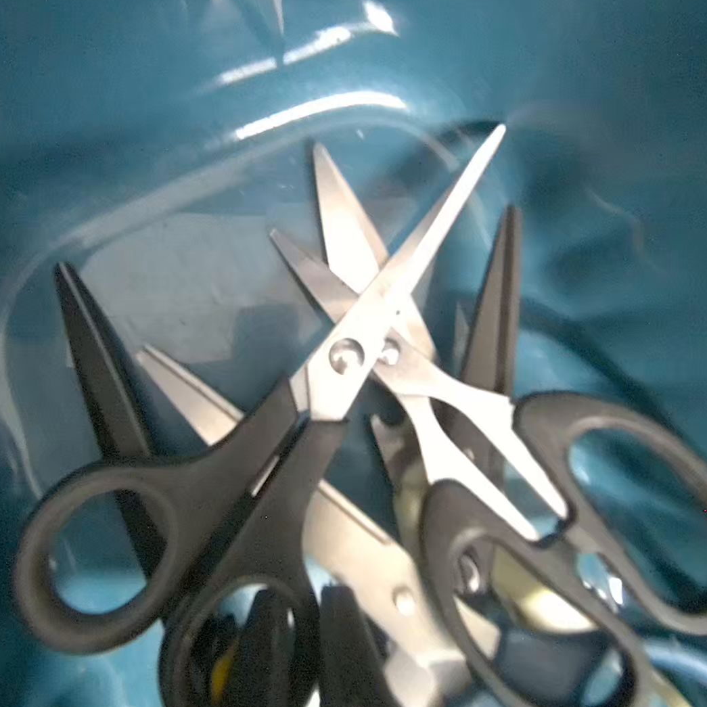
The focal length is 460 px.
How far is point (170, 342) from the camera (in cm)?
11.0
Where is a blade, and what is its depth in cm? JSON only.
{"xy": [327, 382], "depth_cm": 10.2}
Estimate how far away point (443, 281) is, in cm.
11.3
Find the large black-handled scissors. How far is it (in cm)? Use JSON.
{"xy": [471, 520], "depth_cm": 9.5}
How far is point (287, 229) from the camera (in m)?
0.11
